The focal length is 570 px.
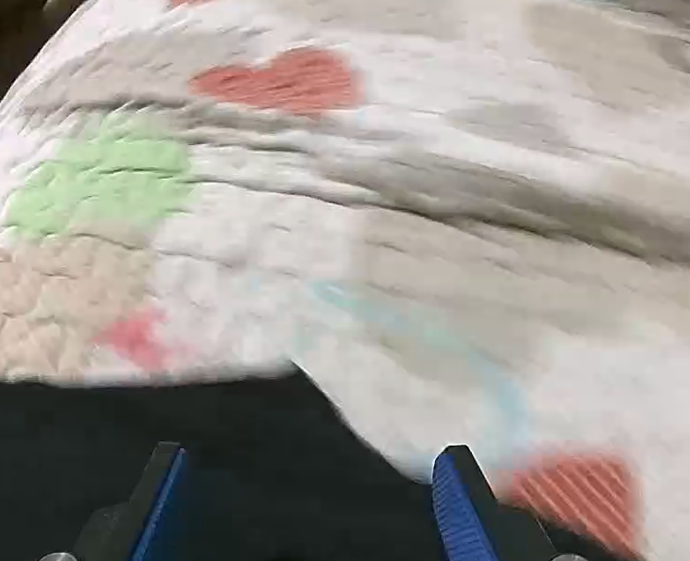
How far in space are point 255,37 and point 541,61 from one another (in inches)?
7.03

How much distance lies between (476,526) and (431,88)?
0.264 m

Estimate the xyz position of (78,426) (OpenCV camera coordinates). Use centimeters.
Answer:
(-10.0, 5.5, 19.3)

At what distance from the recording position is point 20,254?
24.6 cm

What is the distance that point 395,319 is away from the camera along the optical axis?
239 millimetres

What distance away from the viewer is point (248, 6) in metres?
0.348

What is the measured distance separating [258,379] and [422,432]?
0.067 metres

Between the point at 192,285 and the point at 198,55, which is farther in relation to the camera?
the point at 198,55

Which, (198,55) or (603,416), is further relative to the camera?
(198,55)

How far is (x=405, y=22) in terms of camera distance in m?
0.341

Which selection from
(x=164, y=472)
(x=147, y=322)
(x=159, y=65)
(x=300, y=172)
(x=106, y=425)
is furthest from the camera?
(x=159, y=65)

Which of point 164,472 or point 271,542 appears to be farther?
point 271,542

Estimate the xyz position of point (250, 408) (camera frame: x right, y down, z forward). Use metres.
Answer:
(-0.035, 0.047, 0.205)

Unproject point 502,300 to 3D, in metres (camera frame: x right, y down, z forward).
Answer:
(0.069, 0.009, 0.244)

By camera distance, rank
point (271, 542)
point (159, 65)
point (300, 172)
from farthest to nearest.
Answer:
point (159, 65) > point (300, 172) > point (271, 542)

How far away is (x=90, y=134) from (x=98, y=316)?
0.395ft

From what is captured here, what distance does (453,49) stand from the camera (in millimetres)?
325

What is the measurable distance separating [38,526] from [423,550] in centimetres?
13.3

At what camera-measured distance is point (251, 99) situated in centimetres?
28.8

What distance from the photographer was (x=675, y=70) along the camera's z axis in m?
0.323

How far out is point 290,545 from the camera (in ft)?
0.545

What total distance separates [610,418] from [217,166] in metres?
0.217

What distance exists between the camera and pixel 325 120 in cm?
27.0
